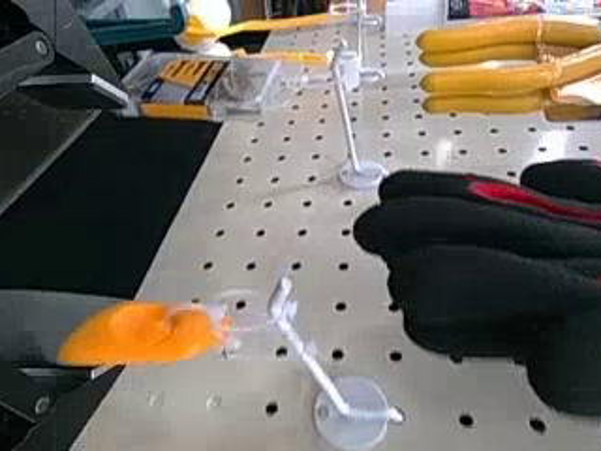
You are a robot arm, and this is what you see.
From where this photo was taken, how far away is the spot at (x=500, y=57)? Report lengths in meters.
0.241

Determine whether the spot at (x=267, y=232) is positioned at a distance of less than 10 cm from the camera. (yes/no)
no

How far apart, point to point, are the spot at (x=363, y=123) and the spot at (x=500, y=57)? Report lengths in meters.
0.140

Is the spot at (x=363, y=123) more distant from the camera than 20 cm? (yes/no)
yes

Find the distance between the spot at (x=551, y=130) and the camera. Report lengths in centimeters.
32.1

